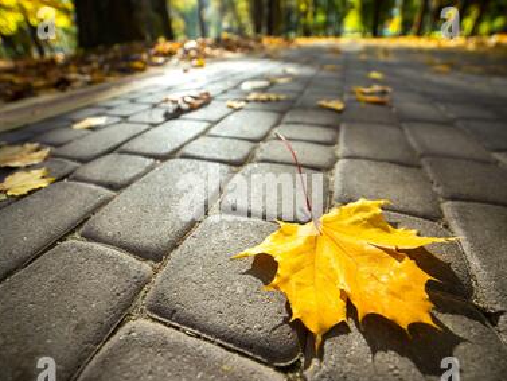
The distance between the lens and the paving stone at pixel (174, 372) is 0.210 m.
The picture puts point (112, 326) at a depth of 0.234 m.
The dry brown leaf at pixel (16, 156) has a depth from the camera of 0.465 m.
The direct distance between the paving stone at pixel (174, 372) and the yellow maple leaf at pixel (347, 269) works out to 0.125 m.
The yellow maple leaf at pixel (347, 269) has a depth from the camera of 0.246 m.
Judging by eye, point (94, 271) is 0.274 m from the camera.
Measured from the camera, point (205, 322) is 0.235 m away.
